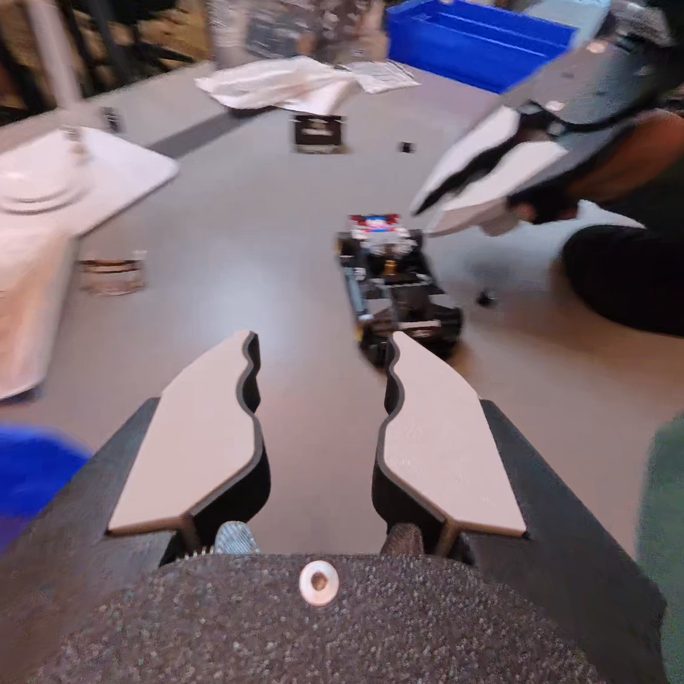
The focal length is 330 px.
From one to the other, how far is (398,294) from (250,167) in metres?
0.263

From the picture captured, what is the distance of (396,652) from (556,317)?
322 mm

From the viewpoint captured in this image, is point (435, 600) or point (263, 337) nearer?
point (435, 600)

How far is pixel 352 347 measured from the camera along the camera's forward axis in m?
0.258

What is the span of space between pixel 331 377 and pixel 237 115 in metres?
0.420

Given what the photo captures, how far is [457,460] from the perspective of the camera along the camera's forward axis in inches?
2.90

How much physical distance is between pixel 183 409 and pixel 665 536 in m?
0.266

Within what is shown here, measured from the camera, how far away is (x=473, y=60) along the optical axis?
58.4 centimetres

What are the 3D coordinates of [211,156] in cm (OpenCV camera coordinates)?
(-15.6, -21.8, 39.2)

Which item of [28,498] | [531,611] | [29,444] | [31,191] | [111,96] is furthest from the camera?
[111,96]

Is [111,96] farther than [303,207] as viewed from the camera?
Yes

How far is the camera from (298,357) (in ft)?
0.810

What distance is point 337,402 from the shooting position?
0.229 m

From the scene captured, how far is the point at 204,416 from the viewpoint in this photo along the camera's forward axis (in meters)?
0.081

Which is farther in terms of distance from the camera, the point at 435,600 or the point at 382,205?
the point at 382,205

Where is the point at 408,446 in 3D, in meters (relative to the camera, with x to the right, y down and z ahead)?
(0.015, 0.025, 0.077)

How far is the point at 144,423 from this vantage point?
0.077 metres

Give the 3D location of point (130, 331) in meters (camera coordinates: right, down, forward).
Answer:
(-0.163, -0.007, 0.243)

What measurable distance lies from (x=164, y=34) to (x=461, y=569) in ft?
11.491

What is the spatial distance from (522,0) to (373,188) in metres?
0.968

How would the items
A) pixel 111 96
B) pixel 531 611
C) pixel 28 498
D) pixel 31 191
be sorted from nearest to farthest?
pixel 531 611 → pixel 28 498 → pixel 31 191 → pixel 111 96

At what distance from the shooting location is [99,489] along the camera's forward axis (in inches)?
2.43

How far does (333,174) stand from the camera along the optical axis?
39.6 cm
